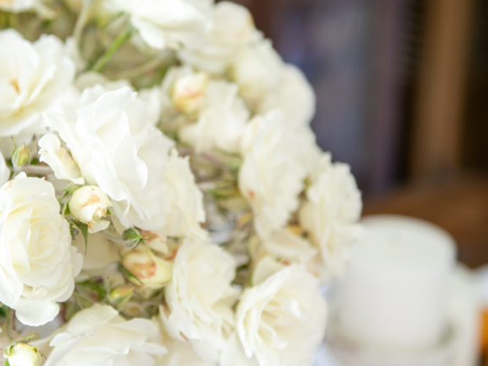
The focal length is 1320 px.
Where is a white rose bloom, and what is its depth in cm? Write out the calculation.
Position in the image: (28, 249)
Edge pixels: (16, 177), (40, 323)
Apparent span = √((40 − 16)² + (323 − 177)²) = 148 px
Physical span ≈ 6.5 cm
Depth = focal length × physical span ÷ apparent span = 1320 × 6.5 ÷ 148 = 58.0 cm
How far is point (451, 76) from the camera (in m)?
2.39
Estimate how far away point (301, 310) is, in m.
0.64
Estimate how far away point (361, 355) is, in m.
0.86
